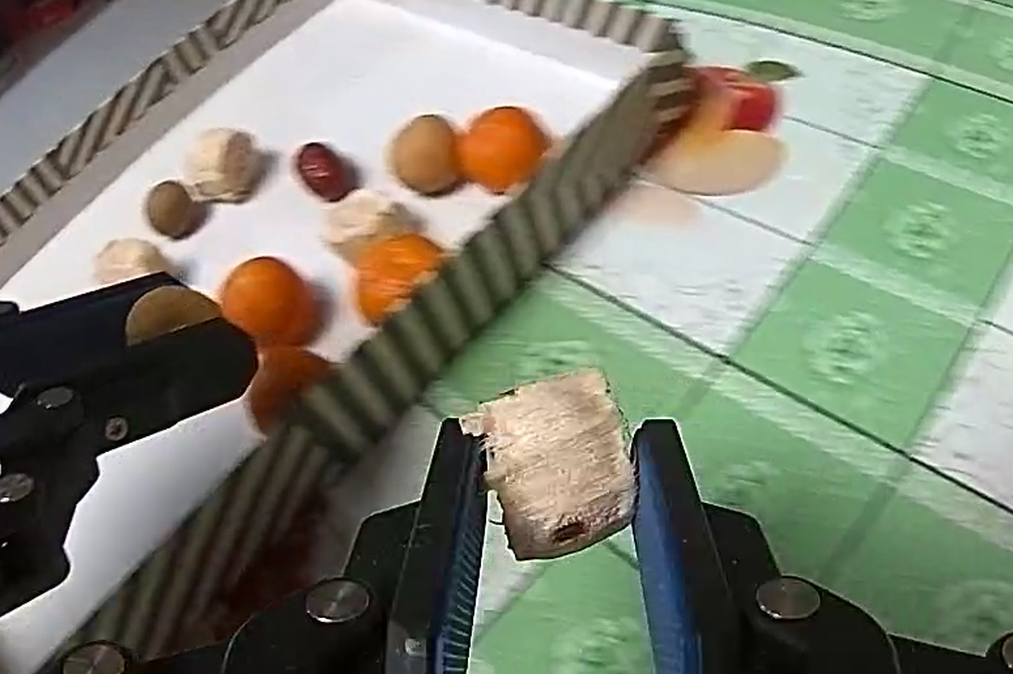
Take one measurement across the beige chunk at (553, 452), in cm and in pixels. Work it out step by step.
Actual size ≈ 2.6 cm
Edges: (527, 384), (590, 545)
Size in the image = √((590 - 527)² + (545 - 384)²) = 173 px
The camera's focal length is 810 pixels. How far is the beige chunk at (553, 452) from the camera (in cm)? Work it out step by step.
Depth = focal length · actual size / size in the image = 810 · 2.6 / 173 = 12.2 cm
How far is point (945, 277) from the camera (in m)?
0.212
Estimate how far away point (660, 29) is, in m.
0.274
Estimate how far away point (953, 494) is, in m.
0.170
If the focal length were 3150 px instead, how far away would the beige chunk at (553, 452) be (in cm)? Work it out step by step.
Depth = focal length · actual size / size in the image = 3150 · 2.6 / 173 = 47.3 cm
